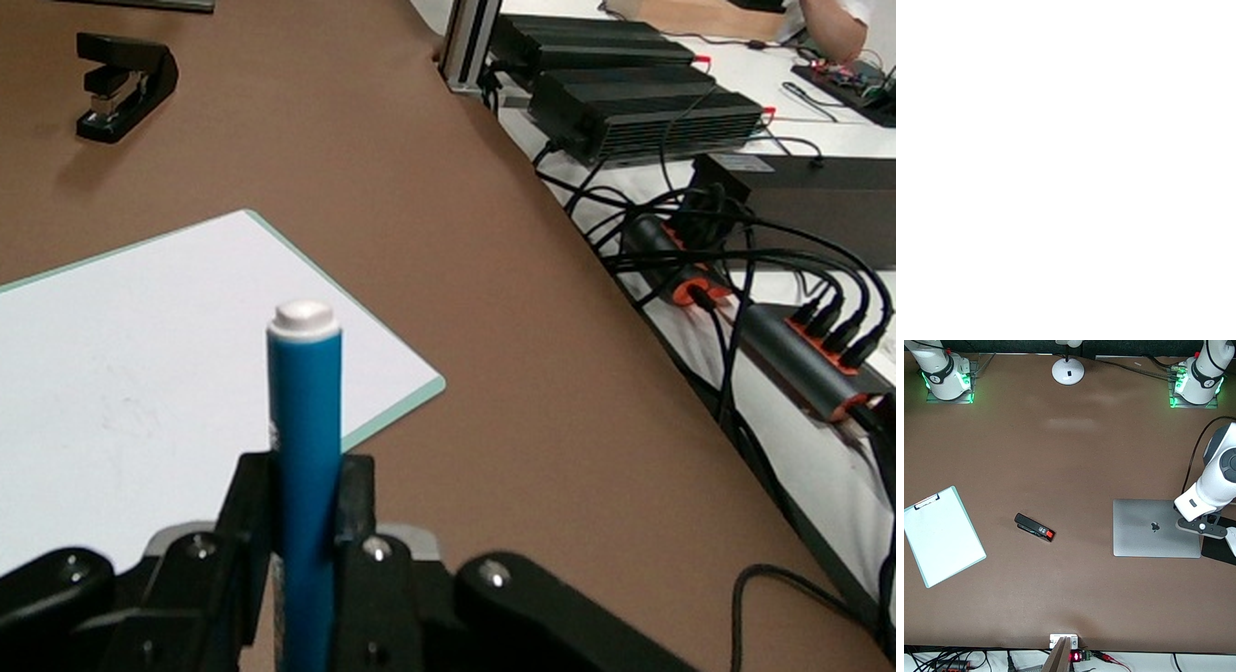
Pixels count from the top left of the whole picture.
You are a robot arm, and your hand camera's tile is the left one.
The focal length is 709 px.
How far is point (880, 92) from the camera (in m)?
1.031
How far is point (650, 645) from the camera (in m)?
0.095
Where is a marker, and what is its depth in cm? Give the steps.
Location: (305, 442)
Edges: (278, 490), (336, 490)
Apparent span = 336 − 278 = 58 px
Physical span ≈ 1.2 cm
Distance = focal length × physical span ÷ apparent span = 709 × 1.2 ÷ 58 = 14.7 cm
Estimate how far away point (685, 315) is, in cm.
55.9
